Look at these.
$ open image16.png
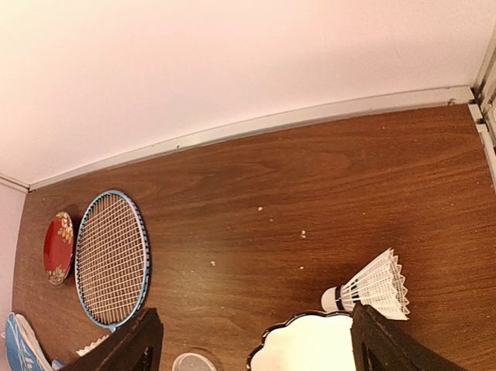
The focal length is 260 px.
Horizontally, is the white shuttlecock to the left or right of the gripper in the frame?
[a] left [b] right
b
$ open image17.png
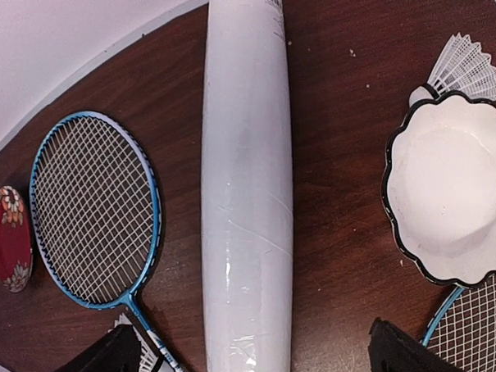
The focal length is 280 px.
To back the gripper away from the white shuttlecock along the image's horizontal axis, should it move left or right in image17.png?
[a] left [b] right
b
